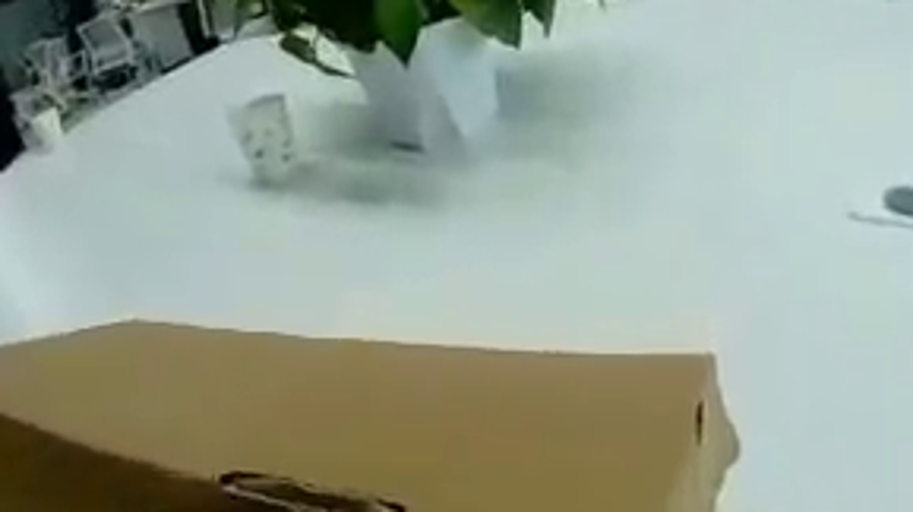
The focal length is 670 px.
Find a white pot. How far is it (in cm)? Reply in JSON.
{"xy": [431, 105], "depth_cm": 66.3}
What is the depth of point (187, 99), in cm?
128.1
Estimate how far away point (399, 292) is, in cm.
47.3
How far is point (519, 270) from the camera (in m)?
0.457
